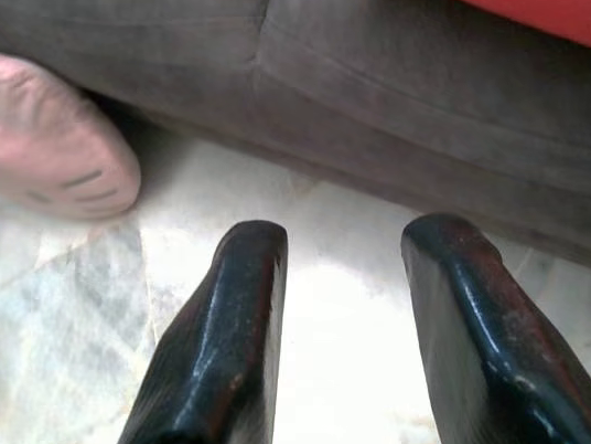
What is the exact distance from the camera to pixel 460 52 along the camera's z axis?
0.970 feet

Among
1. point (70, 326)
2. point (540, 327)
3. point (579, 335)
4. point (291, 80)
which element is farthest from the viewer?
point (70, 326)

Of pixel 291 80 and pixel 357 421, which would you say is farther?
pixel 357 421

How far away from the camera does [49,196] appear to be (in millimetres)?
732

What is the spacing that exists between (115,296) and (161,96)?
1.415 ft

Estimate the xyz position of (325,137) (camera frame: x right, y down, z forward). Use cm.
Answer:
(2.8, -7.8, 41.2)

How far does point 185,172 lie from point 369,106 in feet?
1.830

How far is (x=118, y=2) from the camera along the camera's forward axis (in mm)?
415

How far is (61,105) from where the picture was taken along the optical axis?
0.603 meters

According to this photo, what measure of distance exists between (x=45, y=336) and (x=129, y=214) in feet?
0.828

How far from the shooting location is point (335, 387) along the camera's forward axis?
25.85 inches

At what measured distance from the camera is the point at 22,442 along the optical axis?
0.762 m

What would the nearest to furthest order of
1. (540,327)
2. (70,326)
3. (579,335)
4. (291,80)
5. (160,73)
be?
(540,327), (291,80), (160,73), (579,335), (70,326)

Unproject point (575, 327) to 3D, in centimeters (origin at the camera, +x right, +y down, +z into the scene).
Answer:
(38.5, 14.5, 60.2)

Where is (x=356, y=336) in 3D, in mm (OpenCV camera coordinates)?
(91, 170, 671)

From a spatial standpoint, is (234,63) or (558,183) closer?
(558,183)

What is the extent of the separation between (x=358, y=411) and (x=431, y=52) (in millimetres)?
511

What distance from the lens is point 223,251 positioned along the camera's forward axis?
8.1 cm

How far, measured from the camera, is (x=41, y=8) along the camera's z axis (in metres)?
0.463

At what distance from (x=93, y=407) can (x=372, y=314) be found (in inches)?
18.68

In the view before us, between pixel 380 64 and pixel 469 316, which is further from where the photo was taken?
pixel 380 64

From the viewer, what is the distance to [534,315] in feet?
0.204

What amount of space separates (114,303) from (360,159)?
0.563 meters
